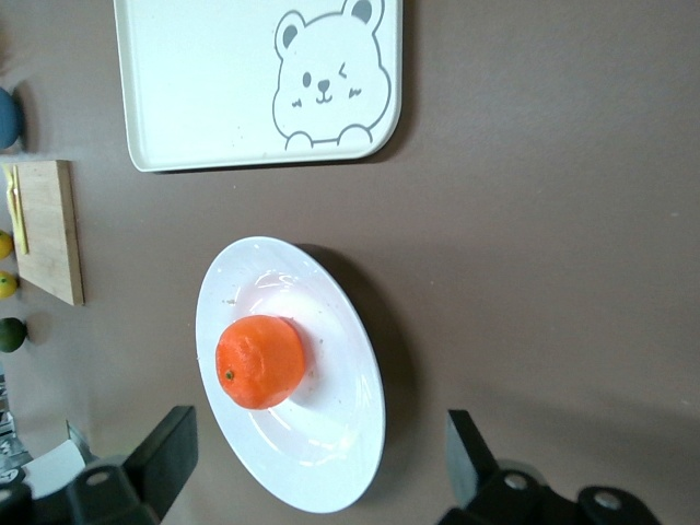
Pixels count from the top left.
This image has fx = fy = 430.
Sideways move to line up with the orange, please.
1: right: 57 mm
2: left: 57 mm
2
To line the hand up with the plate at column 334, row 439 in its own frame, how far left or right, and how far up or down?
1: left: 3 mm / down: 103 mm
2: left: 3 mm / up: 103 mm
1
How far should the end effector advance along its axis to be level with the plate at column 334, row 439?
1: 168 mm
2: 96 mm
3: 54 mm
1
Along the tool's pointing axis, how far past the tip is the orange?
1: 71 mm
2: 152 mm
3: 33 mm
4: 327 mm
2
